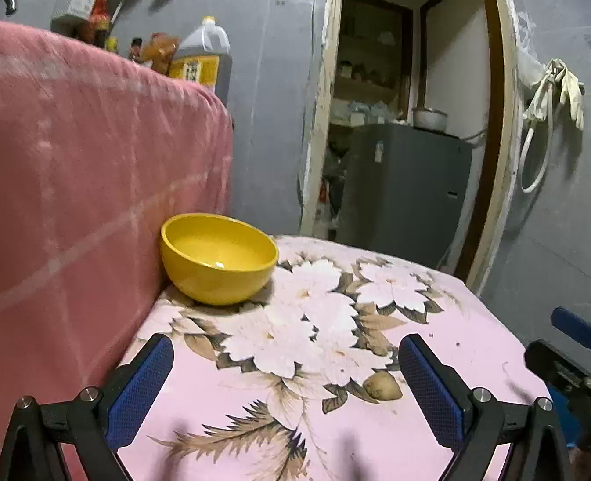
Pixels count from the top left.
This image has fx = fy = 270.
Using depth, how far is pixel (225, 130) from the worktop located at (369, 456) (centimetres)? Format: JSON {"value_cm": 49.6}
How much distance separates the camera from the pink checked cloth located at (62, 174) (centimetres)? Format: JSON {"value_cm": 10.1}
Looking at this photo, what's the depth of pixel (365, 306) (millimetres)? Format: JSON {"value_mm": 308}
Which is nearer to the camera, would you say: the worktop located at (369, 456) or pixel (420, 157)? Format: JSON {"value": "worktop located at (369, 456)"}
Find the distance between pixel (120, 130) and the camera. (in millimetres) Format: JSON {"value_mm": 153}
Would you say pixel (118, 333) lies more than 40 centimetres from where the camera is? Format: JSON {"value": false}
